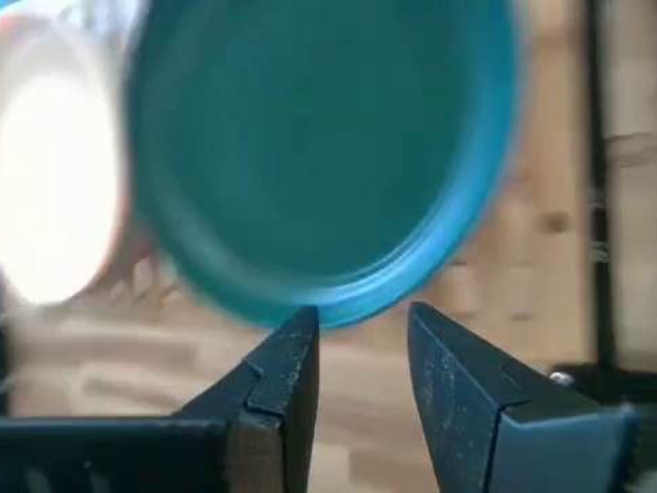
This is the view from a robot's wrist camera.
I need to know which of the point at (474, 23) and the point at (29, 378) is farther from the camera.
the point at (29, 378)
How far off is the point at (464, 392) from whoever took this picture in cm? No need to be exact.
7 centimetres
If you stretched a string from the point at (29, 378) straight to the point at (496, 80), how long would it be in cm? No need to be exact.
81 centimetres
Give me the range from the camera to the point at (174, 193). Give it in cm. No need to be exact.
24 centimetres
